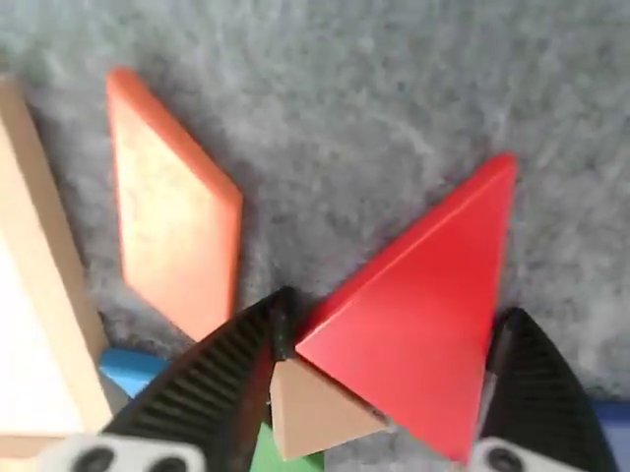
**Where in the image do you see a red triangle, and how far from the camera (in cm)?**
(423, 315), 10.6 centimetres

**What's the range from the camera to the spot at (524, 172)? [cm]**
10.0 centimetres

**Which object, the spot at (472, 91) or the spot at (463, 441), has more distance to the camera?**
The spot at (463, 441)

